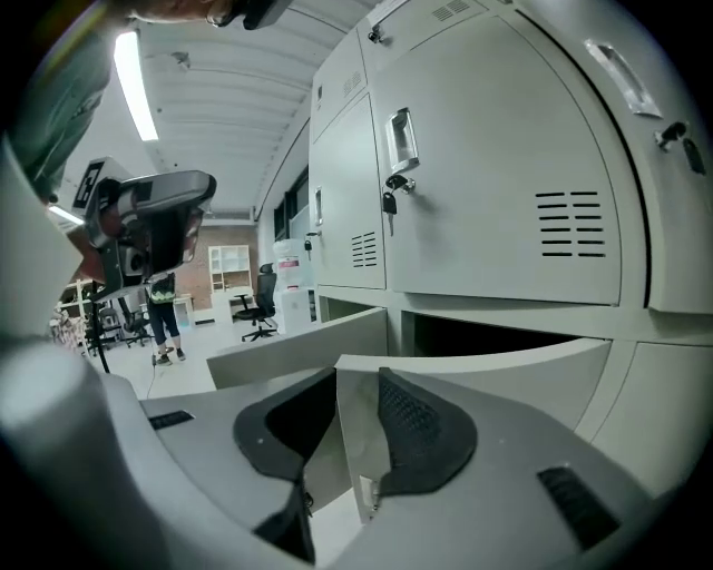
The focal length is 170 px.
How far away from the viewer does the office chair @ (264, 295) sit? 2.39m from the camera.
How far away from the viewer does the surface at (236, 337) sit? 2.49m from the camera.
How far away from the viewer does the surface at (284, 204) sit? 2.81m from the camera.
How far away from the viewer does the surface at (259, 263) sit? 4.05m from the camera.
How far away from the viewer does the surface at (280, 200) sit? 3.14m from the camera.
